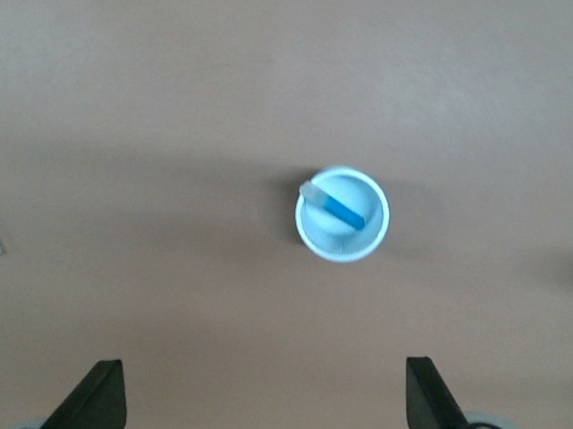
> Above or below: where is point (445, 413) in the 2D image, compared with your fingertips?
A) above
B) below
B
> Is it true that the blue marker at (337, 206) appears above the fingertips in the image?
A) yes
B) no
A
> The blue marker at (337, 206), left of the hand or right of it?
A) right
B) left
A
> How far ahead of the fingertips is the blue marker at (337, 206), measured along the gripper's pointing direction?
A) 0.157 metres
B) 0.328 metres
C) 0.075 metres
B
